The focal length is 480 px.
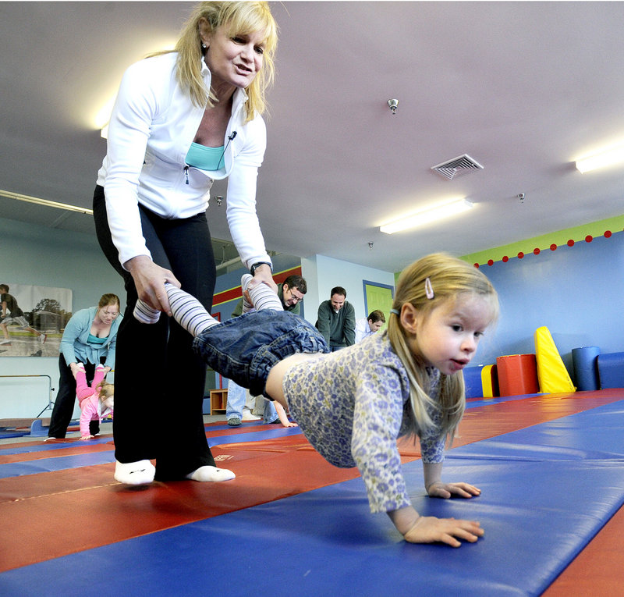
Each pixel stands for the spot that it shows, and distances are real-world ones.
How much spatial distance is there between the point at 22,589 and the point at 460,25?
3.45m

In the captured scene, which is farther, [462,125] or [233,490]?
[462,125]

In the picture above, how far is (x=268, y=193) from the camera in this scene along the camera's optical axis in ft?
17.1

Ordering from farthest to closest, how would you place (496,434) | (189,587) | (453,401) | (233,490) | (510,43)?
(510,43) > (496,434) > (233,490) > (453,401) > (189,587)

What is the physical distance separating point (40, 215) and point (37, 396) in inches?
106

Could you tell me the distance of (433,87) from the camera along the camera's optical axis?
142 inches

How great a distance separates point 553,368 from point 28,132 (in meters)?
6.49

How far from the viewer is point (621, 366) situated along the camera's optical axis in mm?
5621

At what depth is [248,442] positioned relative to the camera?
2.56 meters

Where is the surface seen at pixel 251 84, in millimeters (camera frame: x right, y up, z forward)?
(-175, 619, 1386)

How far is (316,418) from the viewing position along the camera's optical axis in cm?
94

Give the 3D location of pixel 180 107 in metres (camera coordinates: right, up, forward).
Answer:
(-0.35, 0.51, 1.27)

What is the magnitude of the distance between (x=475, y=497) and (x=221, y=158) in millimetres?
1092

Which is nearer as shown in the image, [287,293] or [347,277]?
[287,293]

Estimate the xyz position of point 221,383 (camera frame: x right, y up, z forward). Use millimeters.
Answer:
(-1800, -1699, 9562)

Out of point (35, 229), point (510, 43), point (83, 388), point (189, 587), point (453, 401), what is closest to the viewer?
point (189, 587)

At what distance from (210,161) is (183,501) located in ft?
2.95

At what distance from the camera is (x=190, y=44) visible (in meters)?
1.28

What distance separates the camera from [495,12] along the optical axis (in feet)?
9.62

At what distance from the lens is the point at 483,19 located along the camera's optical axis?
2.98 meters

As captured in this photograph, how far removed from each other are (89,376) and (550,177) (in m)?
5.07

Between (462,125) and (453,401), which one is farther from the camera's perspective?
(462,125)

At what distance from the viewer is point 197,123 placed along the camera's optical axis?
1305 mm
